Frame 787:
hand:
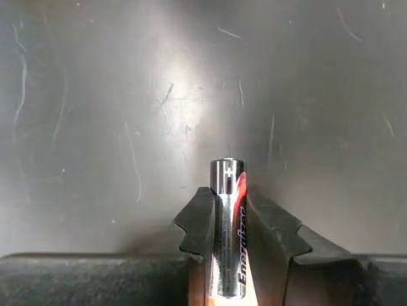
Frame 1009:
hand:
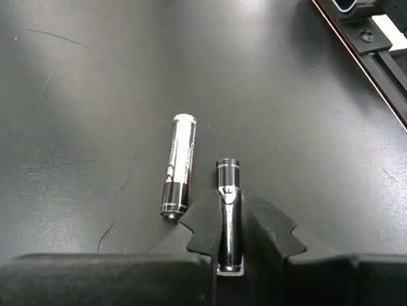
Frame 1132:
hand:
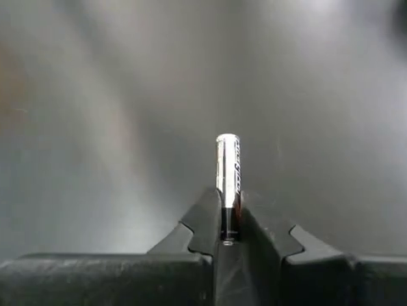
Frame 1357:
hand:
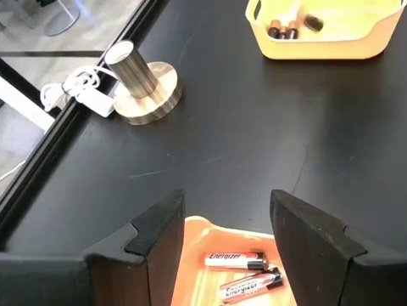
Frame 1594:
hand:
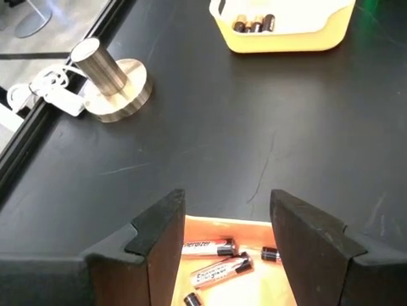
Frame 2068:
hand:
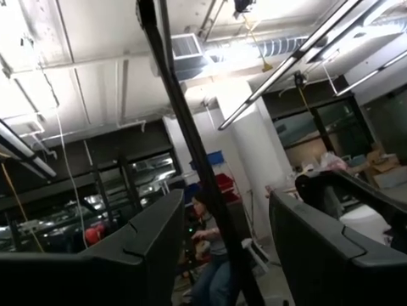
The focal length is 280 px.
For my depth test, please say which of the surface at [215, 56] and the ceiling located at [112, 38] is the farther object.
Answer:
The surface at [215, 56]
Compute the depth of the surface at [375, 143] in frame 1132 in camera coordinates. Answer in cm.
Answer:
Approx. 15.7 cm
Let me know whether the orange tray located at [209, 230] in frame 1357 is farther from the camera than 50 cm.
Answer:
No
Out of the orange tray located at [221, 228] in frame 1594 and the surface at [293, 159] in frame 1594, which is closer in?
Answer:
The orange tray located at [221, 228] in frame 1594
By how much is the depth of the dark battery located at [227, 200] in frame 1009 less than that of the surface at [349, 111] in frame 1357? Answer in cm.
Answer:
20.2 cm
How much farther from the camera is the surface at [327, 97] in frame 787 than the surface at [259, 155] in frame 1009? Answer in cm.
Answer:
5.6 cm
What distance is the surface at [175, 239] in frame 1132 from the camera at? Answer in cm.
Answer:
Approx. 6.6 cm
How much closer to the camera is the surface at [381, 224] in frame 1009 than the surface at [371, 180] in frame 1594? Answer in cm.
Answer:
14.0 cm
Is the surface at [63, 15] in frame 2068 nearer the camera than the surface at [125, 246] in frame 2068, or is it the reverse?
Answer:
The surface at [125, 246] in frame 2068
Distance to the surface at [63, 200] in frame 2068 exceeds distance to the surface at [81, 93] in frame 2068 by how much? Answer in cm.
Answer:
Approx. 90.8 cm
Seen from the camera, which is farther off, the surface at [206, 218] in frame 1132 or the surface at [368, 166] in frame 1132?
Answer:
The surface at [368, 166] in frame 1132
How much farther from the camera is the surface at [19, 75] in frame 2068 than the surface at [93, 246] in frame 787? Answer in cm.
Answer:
244.4 cm
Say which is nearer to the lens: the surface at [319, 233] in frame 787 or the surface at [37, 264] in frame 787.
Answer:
The surface at [37, 264] in frame 787
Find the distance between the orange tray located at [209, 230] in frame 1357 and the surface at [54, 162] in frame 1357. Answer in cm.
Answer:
Approx. 31.2 cm
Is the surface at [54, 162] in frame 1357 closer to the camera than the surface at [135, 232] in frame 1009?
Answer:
No
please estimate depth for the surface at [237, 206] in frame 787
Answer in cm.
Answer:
Approx. 9.7 cm
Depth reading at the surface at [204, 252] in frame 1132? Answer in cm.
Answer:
Approx. 6.0 cm
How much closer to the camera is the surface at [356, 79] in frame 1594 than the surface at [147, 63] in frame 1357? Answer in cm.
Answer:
17.7 cm
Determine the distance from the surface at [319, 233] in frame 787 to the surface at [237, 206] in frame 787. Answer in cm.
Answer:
Approx. 11.7 cm
